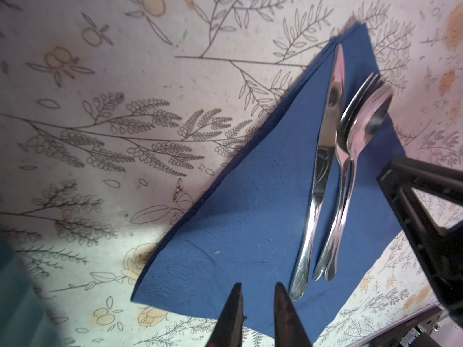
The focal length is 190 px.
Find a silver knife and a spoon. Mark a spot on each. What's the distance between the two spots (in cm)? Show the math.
Silver knife: pixel (334, 99), depth ≈ 12.7 cm
Spoon: pixel (369, 121), depth ≈ 13.6 cm
Offset across the image ≈ 3.0 cm
Depth offset = 13.6 - 12.7 = 0.9 cm
Total distance = √(offset across the image² + depth offset²) = √(3.0² + 0.9²) = 3.1 cm
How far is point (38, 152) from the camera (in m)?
0.081
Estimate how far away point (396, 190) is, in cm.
12.3
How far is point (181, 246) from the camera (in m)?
0.116
